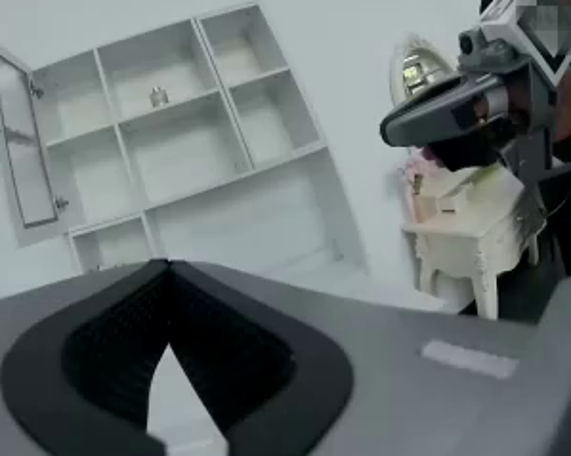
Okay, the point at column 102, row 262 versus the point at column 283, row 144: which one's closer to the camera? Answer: The point at column 102, row 262
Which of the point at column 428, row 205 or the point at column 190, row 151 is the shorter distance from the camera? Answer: The point at column 190, row 151
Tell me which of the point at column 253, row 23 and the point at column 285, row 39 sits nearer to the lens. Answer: The point at column 253, row 23
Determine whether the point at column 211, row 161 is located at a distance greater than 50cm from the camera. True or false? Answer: True
